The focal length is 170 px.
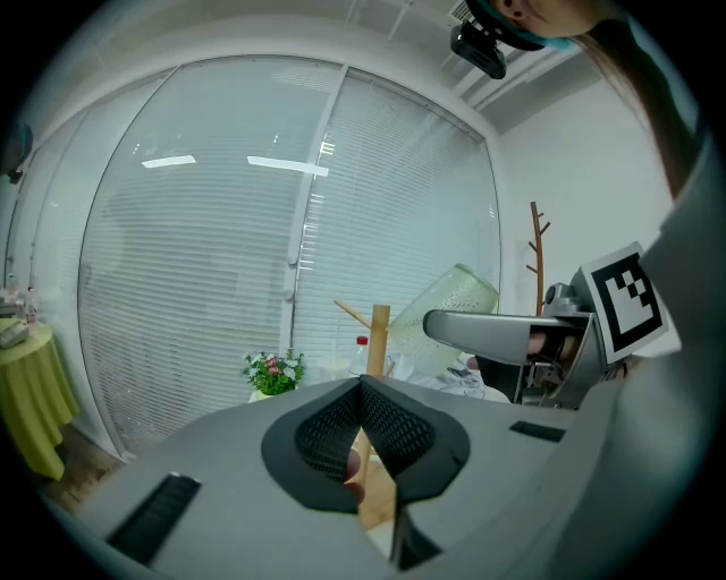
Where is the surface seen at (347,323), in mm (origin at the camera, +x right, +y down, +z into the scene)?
(-54, 118, 583)

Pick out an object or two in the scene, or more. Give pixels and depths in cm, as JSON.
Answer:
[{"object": "cup", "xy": [453, 300], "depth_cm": 14.8}, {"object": "post", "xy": [378, 333], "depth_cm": 19.6}]

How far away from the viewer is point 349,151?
1.870 feet

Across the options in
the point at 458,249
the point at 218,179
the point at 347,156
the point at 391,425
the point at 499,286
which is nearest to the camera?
the point at 391,425

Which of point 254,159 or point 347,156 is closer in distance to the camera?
point 254,159

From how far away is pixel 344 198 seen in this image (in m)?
0.568

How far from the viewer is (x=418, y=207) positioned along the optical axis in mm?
671

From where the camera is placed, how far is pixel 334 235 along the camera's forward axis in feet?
1.837

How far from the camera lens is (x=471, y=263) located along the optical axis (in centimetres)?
78.3

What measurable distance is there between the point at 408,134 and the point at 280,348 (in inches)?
42.92

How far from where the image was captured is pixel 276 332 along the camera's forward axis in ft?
1.607

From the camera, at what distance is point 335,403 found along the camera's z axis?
0.244 feet

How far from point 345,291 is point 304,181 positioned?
403mm

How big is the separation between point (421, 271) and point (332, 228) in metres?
0.386

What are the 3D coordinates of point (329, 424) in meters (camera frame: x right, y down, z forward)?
(-0.016, 0.064, 0.068)

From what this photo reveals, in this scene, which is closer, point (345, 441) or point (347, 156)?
point (345, 441)

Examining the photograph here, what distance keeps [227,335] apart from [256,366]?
179 mm

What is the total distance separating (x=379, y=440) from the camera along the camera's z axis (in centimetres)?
7.4
